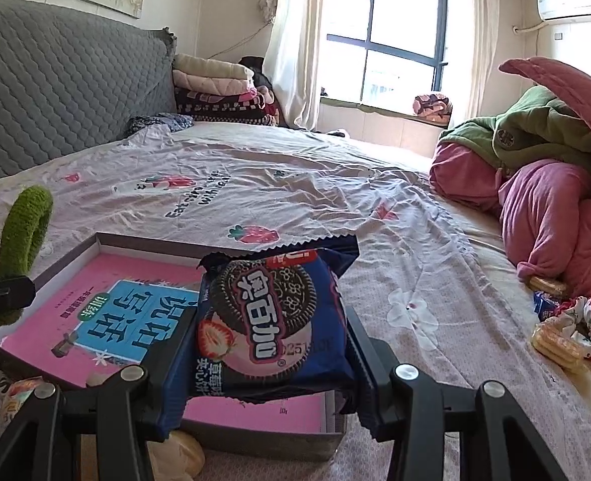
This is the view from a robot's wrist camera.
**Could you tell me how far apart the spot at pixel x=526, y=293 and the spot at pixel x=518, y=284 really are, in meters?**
0.029 m

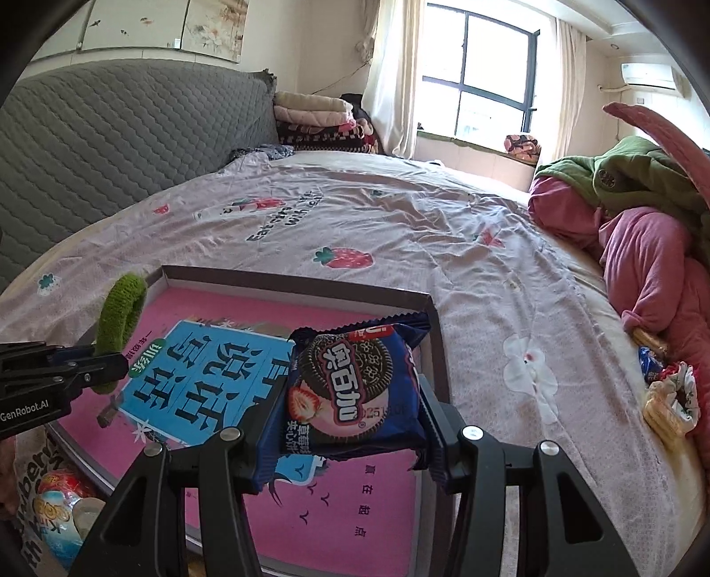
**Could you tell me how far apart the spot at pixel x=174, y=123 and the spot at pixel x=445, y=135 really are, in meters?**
2.442 m

